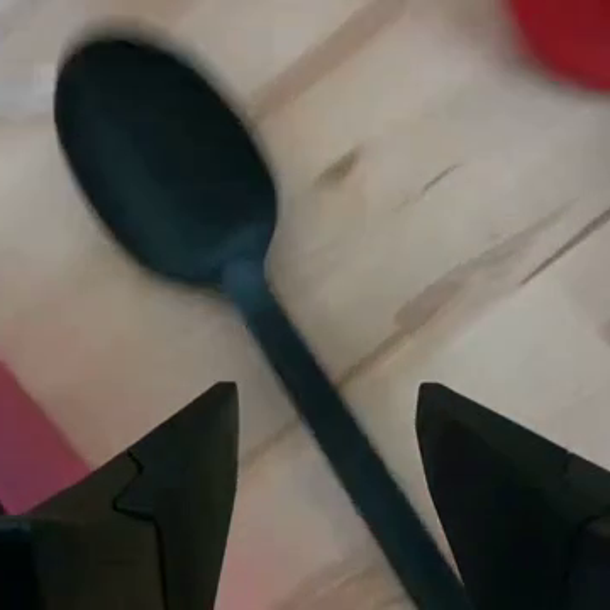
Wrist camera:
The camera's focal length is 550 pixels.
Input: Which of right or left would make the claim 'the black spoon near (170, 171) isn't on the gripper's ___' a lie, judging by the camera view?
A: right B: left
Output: B
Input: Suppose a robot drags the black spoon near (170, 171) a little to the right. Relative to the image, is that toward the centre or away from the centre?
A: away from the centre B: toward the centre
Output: B
